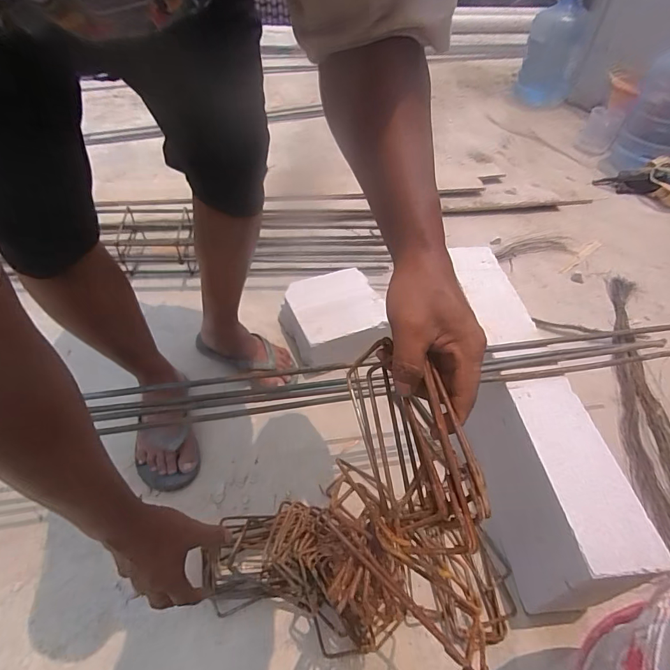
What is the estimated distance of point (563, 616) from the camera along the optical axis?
24.09 inches

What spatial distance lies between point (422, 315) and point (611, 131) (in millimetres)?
2342

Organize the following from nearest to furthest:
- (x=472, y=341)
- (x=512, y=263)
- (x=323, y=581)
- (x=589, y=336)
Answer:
(x=472, y=341), (x=323, y=581), (x=589, y=336), (x=512, y=263)

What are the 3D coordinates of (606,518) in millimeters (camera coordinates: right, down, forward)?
(331, 224, 500)

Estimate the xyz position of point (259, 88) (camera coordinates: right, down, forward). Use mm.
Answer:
(-104, -340, 560)

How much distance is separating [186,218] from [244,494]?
2.510ft

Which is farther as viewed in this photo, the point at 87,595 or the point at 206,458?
the point at 206,458

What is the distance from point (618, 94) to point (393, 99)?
245.4cm

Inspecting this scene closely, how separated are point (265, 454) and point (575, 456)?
518 mm

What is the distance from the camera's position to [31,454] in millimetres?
314

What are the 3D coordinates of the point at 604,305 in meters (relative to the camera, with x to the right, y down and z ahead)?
(0.771, -0.086, 1.167)

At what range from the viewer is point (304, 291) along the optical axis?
3.108ft

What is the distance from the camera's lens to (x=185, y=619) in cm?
58.5

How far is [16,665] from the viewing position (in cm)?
55.9

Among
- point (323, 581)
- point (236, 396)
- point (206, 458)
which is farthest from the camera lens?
point (236, 396)

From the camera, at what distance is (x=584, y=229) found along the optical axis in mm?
1478

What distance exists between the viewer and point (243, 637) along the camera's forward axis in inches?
22.72

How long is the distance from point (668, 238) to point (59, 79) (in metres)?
1.858

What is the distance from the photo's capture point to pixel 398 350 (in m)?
0.304

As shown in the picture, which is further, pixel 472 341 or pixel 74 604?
pixel 74 604

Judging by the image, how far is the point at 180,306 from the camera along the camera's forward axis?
1.080m

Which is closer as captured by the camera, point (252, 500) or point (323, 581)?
point (323, 581)

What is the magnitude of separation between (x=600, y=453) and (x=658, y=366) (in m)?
0.588
